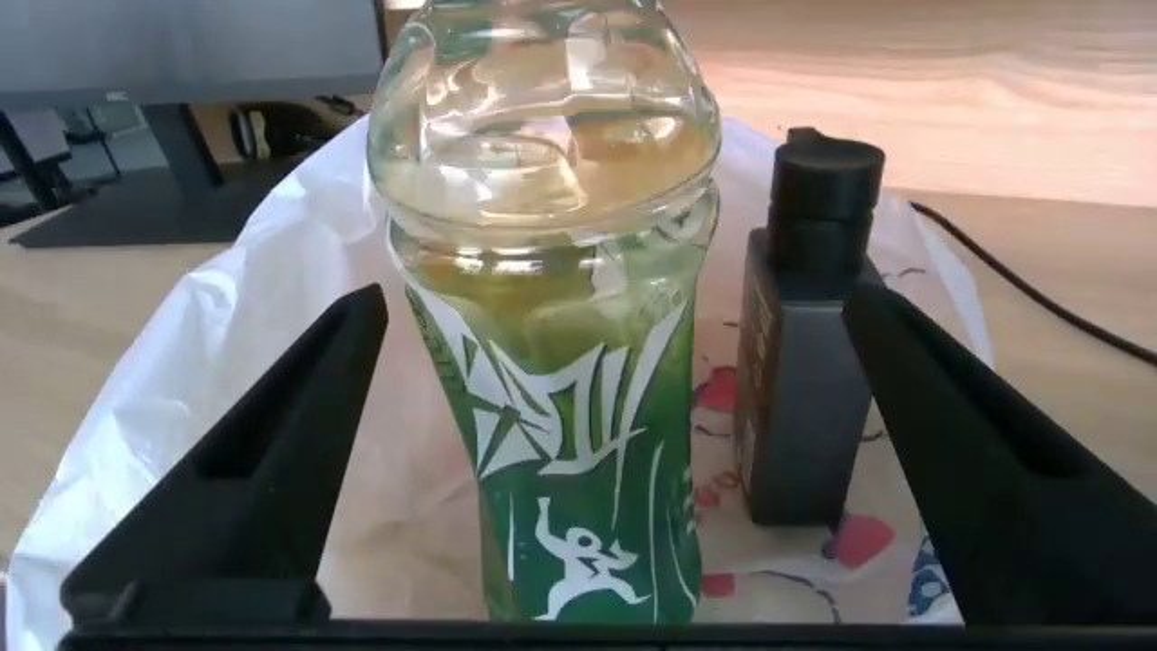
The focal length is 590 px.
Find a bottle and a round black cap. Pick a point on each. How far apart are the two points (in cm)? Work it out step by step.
Bottle: pixel (805, 395), depth: about 18.3 cm
Round black cap: pixel (828, 169), depth: about 16.4 cm
Difference in the image plane: about 6.5 cm
Depth difference = 18.3 - 16.4 = 1.9 cm
Distance = sqrt(difference in the image plane^2 + depth difference^2) = sqrt(6.5^2 + 1.9^2) = 6.8 cm
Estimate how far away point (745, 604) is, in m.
0.190
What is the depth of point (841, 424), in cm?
18.7
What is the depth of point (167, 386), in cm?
14.6
